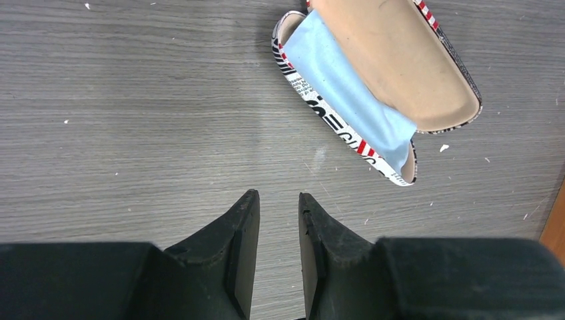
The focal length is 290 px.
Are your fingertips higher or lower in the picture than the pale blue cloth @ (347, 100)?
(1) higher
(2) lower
2
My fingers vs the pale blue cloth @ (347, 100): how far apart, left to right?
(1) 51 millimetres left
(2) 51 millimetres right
2
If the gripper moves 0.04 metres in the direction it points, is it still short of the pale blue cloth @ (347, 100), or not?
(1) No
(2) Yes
2
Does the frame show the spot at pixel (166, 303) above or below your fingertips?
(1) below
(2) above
1
